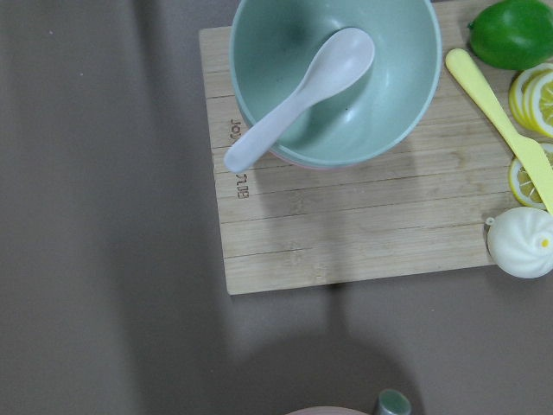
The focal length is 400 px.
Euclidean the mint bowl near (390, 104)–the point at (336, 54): 0.053 m.
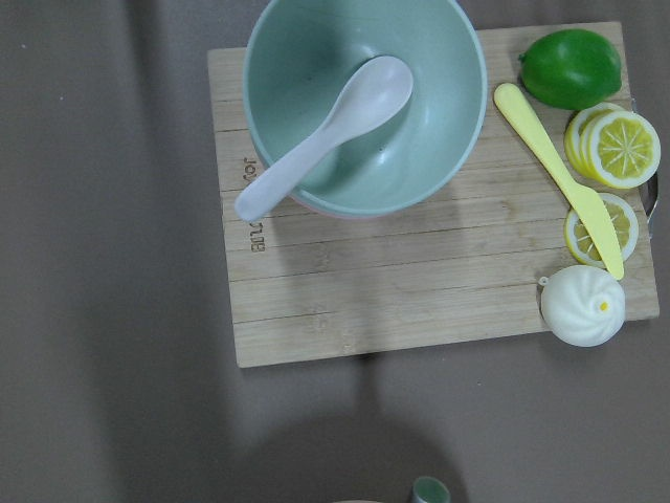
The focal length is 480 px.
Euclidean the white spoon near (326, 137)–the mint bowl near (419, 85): 0.078 m.
